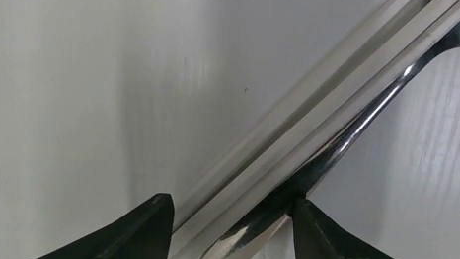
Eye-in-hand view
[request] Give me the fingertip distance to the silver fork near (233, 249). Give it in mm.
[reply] Approximately 18 millimeters.
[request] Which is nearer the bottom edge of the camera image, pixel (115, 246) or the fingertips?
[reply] Pixel (115, 246).
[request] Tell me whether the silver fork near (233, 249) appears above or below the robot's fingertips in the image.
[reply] Below.
